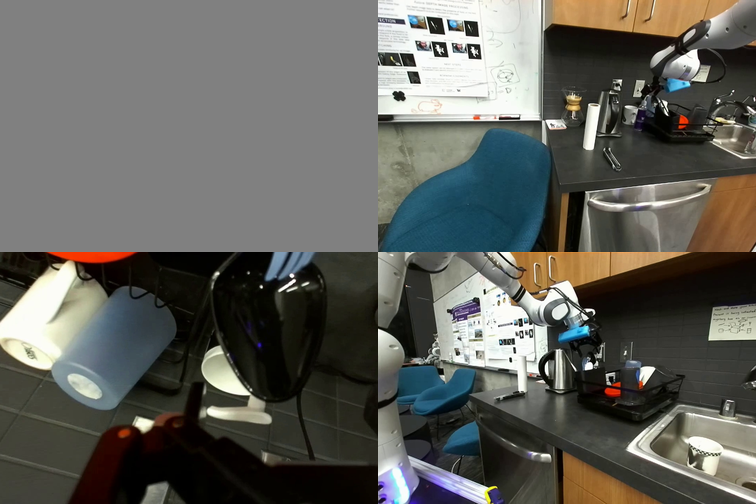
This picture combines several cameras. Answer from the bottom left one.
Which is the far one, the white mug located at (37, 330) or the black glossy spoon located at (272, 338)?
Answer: the white mug
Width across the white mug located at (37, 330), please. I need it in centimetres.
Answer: approximately 6.8 centimetres
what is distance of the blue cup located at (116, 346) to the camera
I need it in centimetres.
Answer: approximately 29.2 centimetres
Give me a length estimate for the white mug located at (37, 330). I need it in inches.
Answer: approximately 4.6 inches
